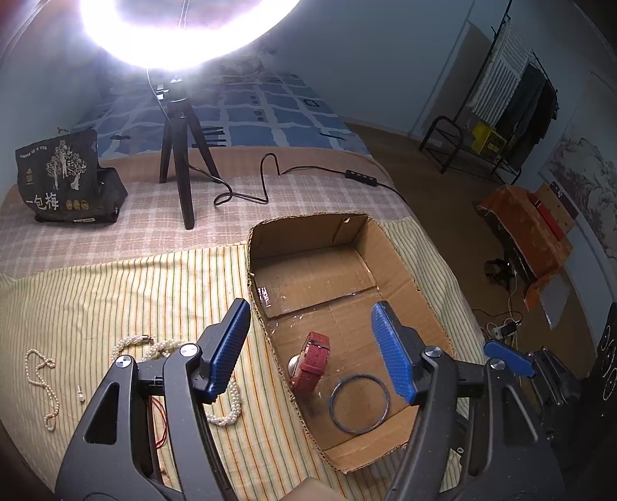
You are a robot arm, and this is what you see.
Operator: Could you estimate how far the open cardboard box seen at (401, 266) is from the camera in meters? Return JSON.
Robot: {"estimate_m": 0.275}
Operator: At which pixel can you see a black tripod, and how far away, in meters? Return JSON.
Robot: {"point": [181, 154], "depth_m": 0.263}
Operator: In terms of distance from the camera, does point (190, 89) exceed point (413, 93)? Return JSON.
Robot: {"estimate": false}
